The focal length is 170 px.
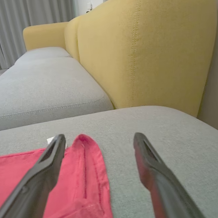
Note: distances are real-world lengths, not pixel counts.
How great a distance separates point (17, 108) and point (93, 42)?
53.7 centimetres

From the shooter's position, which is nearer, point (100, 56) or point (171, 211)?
point (171, 211)

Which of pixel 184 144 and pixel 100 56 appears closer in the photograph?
pixel 184 144

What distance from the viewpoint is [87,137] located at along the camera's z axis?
0.269 m

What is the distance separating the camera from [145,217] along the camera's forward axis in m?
0.171

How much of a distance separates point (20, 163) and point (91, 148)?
107 millimetres

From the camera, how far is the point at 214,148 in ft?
0.938

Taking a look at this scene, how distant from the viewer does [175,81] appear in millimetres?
574

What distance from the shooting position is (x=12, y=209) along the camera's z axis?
5.5 cm

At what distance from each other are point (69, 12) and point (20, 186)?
12.201 ft

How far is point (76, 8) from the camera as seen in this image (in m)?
2.949

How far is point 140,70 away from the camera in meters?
0.539

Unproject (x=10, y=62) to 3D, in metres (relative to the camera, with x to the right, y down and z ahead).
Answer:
(-1.888, -0.887, 3.186)

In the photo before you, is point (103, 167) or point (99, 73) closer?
point (103, 167)

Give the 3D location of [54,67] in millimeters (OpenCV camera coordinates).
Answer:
(-326, -249, 1016)

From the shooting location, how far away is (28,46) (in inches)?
104.41

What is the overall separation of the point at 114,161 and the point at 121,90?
1.277 feet
